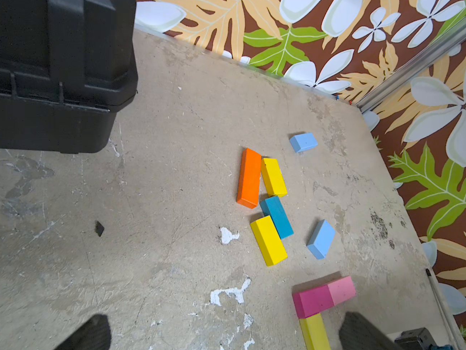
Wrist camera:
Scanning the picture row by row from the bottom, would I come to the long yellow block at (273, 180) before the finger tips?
No.
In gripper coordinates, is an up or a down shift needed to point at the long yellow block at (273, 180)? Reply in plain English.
To aim directly at the long yellow block at (273, 180), the end effector must shift, in its own frame, down.
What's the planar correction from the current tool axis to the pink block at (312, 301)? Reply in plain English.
The alignment correction needed for the pink block at (312, 301) in the gripper frame is 0.112 m to the right and 0.186 m down.
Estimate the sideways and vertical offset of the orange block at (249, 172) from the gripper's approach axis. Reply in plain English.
Aligning the claw with the orange block at (249, 172) in the end effector's frame takes 0.030 m to the right and 0.054 m down.
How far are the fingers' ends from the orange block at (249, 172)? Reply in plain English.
The fingertips are 0.282 m from the orange block at (249, 172).
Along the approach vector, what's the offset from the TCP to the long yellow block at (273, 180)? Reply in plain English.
The long yellow block at (273, 180): 0.288 m.
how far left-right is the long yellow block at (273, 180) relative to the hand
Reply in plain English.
My estimate is 0.070 m to the right.
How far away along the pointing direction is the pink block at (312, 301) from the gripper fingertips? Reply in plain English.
It's 0.168 m.
